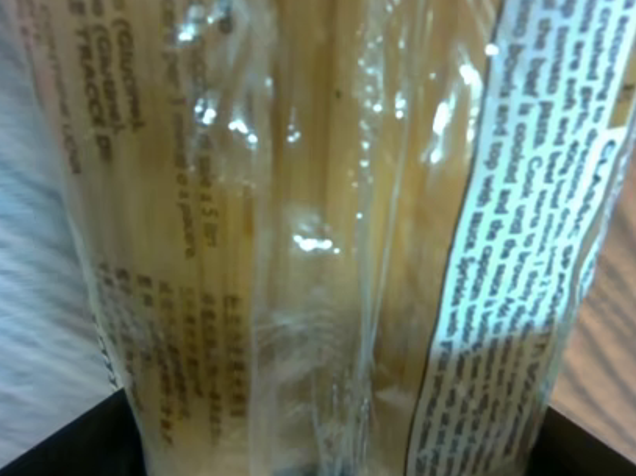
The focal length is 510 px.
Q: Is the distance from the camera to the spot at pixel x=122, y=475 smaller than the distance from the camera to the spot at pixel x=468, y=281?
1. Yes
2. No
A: 2
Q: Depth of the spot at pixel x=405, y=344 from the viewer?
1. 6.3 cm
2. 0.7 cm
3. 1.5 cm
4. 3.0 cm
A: 1
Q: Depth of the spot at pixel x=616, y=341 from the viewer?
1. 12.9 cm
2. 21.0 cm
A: 1
